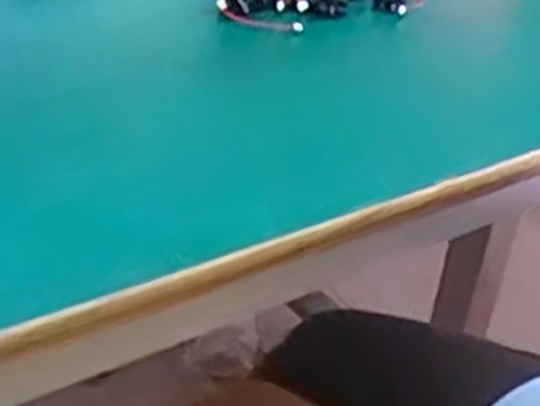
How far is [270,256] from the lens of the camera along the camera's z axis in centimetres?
36.1

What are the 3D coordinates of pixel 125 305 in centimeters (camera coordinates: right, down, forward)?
(-5.0, 3.6, 32.7)

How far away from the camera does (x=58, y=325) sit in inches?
12.26

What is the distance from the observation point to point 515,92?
858 millimetres

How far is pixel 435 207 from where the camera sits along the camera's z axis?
16.46 inches

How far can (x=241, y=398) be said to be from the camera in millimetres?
523

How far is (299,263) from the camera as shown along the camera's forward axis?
1.228ft

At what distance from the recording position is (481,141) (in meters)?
0.871

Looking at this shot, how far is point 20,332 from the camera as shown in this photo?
0.994 ft

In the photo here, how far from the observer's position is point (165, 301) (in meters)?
0.337
